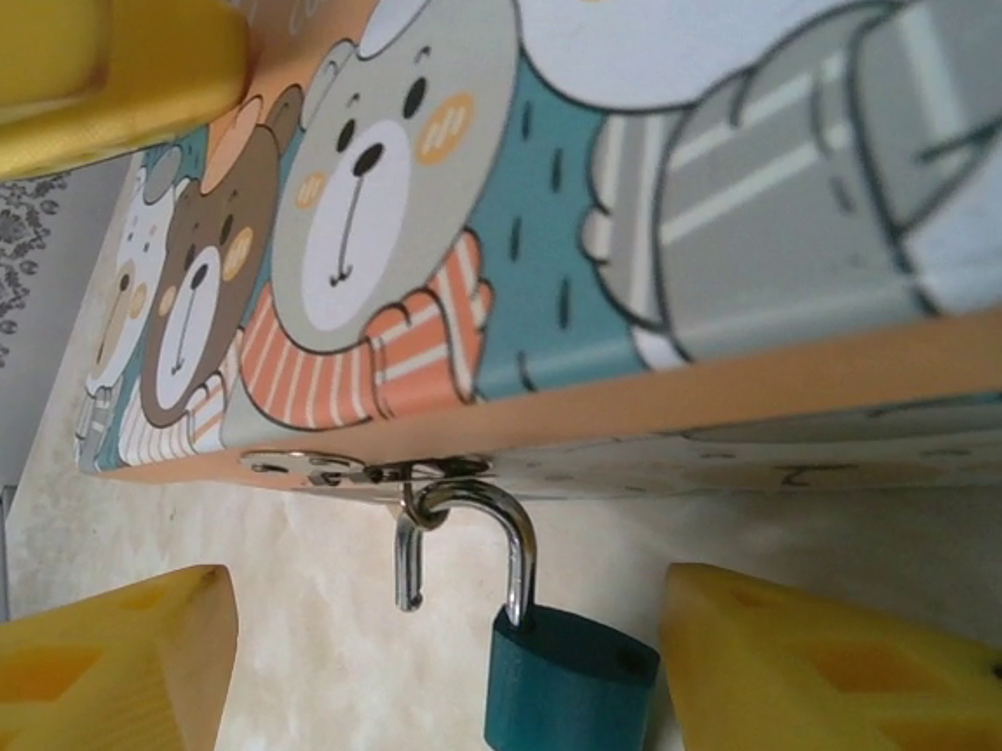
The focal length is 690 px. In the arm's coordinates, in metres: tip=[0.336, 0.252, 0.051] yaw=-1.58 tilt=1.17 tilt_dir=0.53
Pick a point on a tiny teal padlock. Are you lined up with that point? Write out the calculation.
Tiny teal padlock: pixel (570, 682)
Where the gripper would land if lowered straight down: (532, 606)
Gap right in the picture ≈ 0.005 m
Gap up in the picture ≈ -0.010 m
Picture right, in the arm's axes = (cos(yaw), sin(yaw)) = (cos(-1.58), sin(-1.58)) = (-0.009, -1.000)
Picture up, in the arm's axes = (-sin(yaw), cos(yaw)) = (1.000, -0.009)
Move = gap right × picture right + gap up × picture up = 0.005 × (-0.009, -1.000) + (-0.010) × (1.000, -0.009) = (-0.010, -0.005) m
Goal = tip + move = (0.336, 0.252) + (-0.010, -0.005) = (0.326, 0.247) m
Distance to move = √((-0.010)² + (-0.005)²) = 0.011 m
Lined up (within 0.02 m)? 0.011 < 0.02, so yes
